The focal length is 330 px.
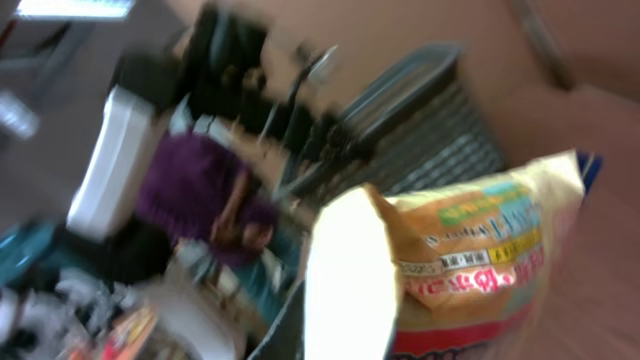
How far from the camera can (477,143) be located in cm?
58.8

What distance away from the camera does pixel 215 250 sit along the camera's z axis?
1.39 m

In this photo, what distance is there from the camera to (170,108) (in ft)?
1.15

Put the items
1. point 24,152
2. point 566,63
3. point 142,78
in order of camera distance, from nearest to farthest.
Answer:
point 142,78, point 566,63, point 24,152

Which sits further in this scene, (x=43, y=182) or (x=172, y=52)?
(x=43, y=182)

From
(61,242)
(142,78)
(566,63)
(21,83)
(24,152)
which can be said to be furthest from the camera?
(24,152)

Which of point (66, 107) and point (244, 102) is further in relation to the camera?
point (66, 107)

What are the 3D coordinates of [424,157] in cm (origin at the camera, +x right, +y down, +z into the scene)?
(19.5, -3.8, 58.8)

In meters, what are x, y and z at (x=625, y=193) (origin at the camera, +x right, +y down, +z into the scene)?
(0.446, 0.022, 0.465)

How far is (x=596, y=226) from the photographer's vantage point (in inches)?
17.94

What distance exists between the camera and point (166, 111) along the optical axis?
0.35 m

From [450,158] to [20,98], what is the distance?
3.81 meters

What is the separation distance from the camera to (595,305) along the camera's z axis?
0.38 m

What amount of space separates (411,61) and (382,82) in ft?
0.26

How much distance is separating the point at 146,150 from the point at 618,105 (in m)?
0.79

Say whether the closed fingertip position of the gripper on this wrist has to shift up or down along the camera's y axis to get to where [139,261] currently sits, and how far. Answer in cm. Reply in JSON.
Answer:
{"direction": "down", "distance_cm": 7.2}

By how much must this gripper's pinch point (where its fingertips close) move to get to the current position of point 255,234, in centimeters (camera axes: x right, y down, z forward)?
(-26.9, 21.0, 132.6)

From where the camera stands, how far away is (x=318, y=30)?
0.84 metres

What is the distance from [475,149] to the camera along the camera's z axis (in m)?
0.59

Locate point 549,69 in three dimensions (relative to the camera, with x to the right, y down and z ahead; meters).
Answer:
(0.573, -0.269, 0.791)

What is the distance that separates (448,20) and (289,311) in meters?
0.95

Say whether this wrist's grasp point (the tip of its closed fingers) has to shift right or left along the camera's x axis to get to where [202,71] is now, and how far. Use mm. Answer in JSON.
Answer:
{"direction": "left", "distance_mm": 120}

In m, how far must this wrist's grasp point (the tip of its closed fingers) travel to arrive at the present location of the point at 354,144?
0.29

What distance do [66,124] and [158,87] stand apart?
3548mm

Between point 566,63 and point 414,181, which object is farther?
point 566,63

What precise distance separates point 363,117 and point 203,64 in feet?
1.77

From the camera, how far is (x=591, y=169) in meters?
0.52
